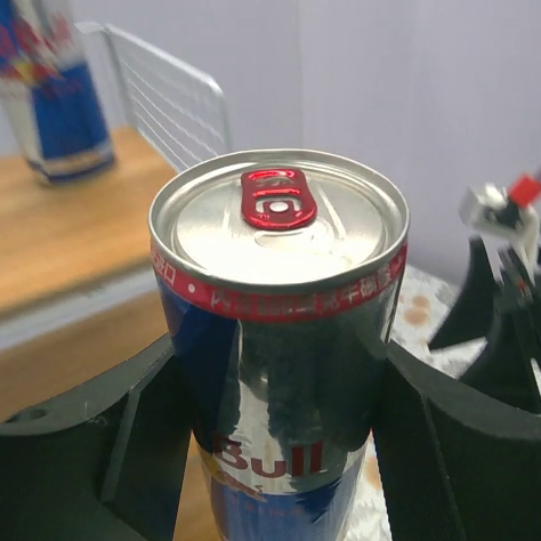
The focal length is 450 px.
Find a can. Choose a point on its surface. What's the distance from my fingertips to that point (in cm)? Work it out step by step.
Where the fingertips would meet: at (279, 332), depth ~ 14.9 cm
Can: at (26, 40), depth ~ 22.0 cm
Ahead = object depth - fingertip depth = 22.0 - 14.9 = 7.1 cm
Right of the fingertips ~ -12.6 cm
Down from the fingertips ~ -13.6 cm
Total distance = sqrt(ahead**2 + right**2 + down**2) = sqrt(7.1**2 + (-12.6)**2 + (-13.6)**2) = 19.9 cm
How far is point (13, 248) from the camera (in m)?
0.220
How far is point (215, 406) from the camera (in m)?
0.098
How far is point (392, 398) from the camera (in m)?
0.102
